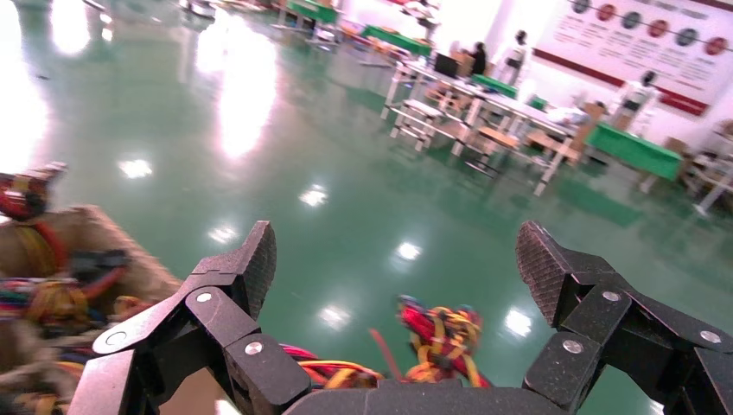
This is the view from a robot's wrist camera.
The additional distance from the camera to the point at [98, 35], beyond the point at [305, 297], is 1.88 m.
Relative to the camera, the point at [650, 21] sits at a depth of 5.08 m.
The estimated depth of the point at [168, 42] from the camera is 4.11 m.
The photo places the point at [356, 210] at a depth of 2.51 m.
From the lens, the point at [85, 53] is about 3.18 m away.
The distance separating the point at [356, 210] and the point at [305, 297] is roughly 0.89 m.
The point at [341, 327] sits 1.67 m from the camera.
